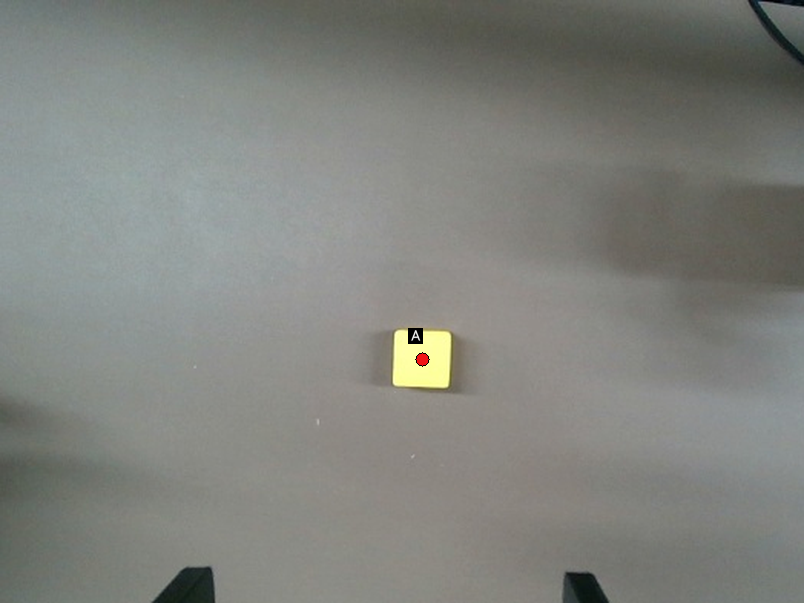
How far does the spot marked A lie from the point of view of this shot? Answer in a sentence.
Judging by eye, the spot marked A is 52.3 cm from the camera.
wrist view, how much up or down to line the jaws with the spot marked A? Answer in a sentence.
For the arm to point straight at the spot marked A, its up/down shift in the gripper's own frame is 2.7 cm up.
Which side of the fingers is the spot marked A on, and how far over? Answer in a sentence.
Seen from the wrist camera, the spot marked A is offset from the fingertips by 0.5 cm right.
